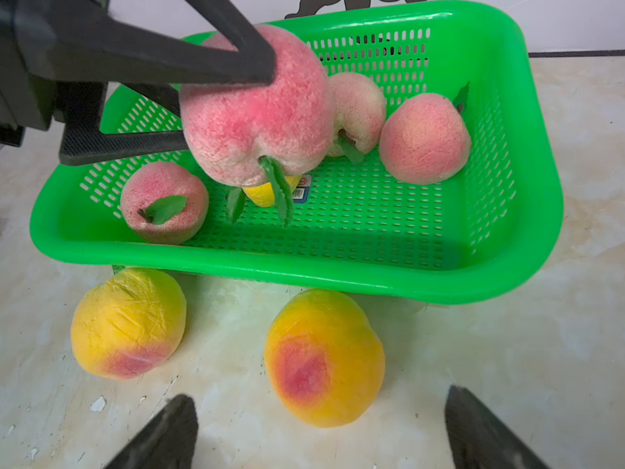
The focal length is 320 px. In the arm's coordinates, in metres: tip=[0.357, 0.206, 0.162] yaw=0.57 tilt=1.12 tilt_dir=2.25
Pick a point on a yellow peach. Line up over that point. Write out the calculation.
Yellow peach: at (322, 358)
Where the gripper would land: (369, 454)
Error right in the picture ≈ -0.016 m
Error up in the picture ≈ 0.038 m
Picture right, in the arm's axes = (cos(yaw), sin(yaw)) = (cos(0.57), sin(0.57)) = (0.842, 0.540)
Picture up, in the arm's axes = (-sin(yaw), cos(yaw)) = (-0.540, 0.842)
Move = error right × picture right + error up × picture up = -0.016 × (0.842, 0.540) + 0.038 × (-0.540, 0.842) = (-0.034, 0.023) m
New position = tip + move = (0.357, 0.206) + (-0.034, 0.023) = (0.323, 0.229) m
Distance to move = √((-0.034)² + 0.023²) = 0.041 m
Lined up before the move (within 0.02 m)? 0.041 ≥ 0.02, so no
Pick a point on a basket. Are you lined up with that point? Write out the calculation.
Basket: at (368, 279)
Where the gripper would land: (369, 454)
Error right in the picture ≈ 0.015 m
Error up in the picture ≈ 0.065 m
Picture right, in the arm's axes = (cos(yaw), sin(yaw)) = (cos(0.57), sin(0.57)) = (0.842, 0.540)
Picture up, in the arm's axes = (-sin(yaw), cos(yaw)) = (-0.540, 0.842)
Move = error right × picture right + error up × picture up = 0.015 × (0.842, 0.540) + 0.065 × (-0.540, 0.842) = (-0.022, 0.063) m
New position = tip + move = (0.357, 0.206) + (-0.022, 0.063) = (0.335, 0.269) m
Distance to move = √((-0.022)² + 0.063²) = 0.067 m
Lined up (within 0.02 m)? 0.067 ≥ 0.02, so no
